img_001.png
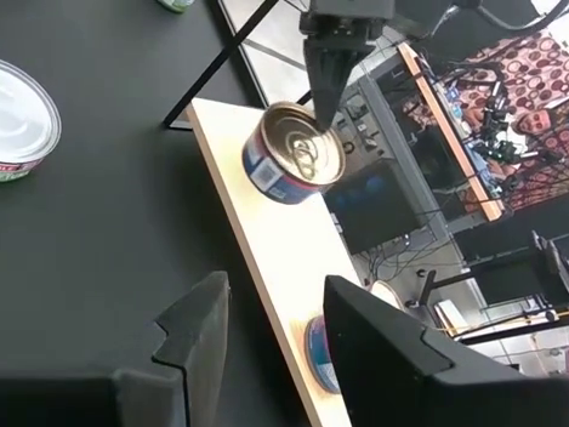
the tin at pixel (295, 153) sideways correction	3.3cm to the right
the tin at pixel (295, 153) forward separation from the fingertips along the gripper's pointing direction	24.1cm
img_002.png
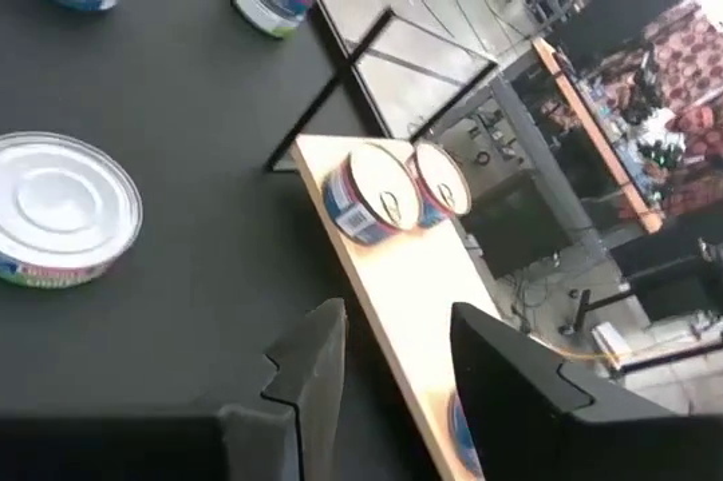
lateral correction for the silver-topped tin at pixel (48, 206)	17.8cm to the left
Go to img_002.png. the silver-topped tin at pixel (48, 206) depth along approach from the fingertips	12.5cm
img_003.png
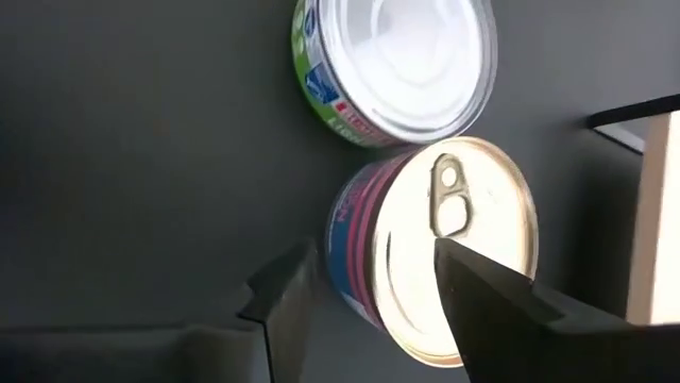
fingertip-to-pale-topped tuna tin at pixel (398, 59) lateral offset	0.9cm to the right
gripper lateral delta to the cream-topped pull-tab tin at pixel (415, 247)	1.4cm to the right
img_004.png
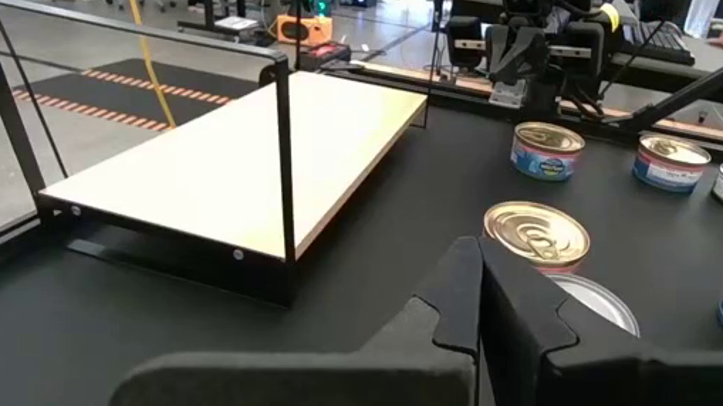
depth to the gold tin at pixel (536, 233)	37.6cm
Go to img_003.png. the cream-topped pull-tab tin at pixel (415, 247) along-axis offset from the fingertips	0.6cm
